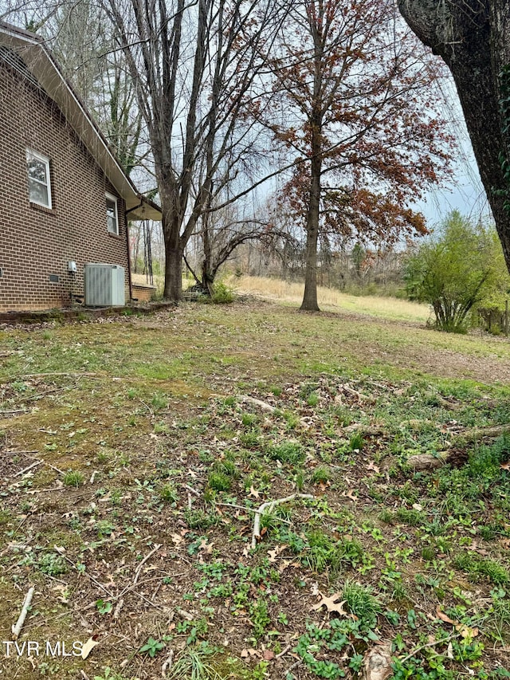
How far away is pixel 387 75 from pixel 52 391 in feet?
24.3

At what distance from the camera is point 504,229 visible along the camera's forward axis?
2.80 metres

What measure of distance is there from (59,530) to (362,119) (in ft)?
47.8

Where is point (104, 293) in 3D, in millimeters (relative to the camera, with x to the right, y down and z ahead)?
(-3549, -1092, 8930)

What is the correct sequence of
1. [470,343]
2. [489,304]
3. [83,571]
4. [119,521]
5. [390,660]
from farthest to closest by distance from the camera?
1. [489,304]
2. [470,343]
3. [119,521]
4. [83,571]
5. [390,660]

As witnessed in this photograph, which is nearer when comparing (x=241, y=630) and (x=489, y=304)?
(x=241, y=630)

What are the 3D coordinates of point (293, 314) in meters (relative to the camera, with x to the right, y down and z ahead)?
(1.32, -0.87, 12.95)

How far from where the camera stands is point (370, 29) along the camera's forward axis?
4500mm

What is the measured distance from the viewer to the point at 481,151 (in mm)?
2801

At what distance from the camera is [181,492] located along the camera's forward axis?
94.7 inches

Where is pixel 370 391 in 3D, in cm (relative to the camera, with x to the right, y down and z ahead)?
(138, 62, 452)

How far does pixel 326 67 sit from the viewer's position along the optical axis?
37.0 feet

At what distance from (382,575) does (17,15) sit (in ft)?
18.3

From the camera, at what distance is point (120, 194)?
40.5 ft

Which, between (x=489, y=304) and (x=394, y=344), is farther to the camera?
(x=489, y=304)

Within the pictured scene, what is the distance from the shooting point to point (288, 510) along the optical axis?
2305mm

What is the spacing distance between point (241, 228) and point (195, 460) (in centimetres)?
1505

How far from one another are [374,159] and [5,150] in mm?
11553

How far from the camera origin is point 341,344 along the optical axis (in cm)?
754

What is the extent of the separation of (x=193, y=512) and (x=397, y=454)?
1.66 metres

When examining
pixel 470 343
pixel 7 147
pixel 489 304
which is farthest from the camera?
pixel 489 304

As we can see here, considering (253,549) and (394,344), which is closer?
(253,549)

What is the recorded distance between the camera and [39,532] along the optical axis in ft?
6.51
